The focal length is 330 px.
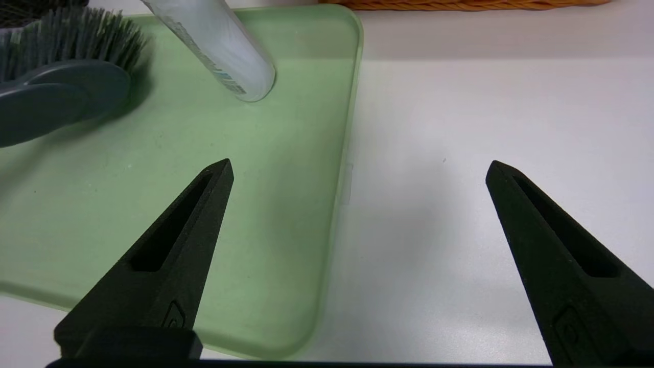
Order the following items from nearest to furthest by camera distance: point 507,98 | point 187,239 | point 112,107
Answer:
point 187,239 → point 507,98 → point 112,107

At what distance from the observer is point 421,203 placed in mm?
224

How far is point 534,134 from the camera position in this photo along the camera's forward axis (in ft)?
0.72

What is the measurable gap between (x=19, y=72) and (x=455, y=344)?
360 mm

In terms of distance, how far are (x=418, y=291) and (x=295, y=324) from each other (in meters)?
0.08

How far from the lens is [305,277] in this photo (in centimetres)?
22.8

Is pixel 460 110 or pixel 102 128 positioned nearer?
pixel 460 110

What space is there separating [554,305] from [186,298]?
0.291 feet

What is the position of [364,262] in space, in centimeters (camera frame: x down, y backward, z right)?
(5.1, -22.3, 2.3)

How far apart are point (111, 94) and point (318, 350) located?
0.26m

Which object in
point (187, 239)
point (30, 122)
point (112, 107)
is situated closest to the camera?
point (187, 239)

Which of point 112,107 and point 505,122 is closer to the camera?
point 505,122

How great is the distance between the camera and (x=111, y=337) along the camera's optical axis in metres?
0.06

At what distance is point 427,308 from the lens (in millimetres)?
207

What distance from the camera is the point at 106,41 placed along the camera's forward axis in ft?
0.88

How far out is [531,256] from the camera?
89mm

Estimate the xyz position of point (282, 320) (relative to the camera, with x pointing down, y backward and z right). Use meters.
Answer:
(0.091, -0.224, -0.032)

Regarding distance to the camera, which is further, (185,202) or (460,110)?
(460,110)

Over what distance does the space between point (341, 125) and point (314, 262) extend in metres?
0.10

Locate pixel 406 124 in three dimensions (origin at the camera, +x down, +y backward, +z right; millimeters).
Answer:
(-44, -240, 56)

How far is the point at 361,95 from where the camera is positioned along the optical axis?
0.834 feet

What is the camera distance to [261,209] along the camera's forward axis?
0.25 m

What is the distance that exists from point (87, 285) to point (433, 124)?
0.985ft
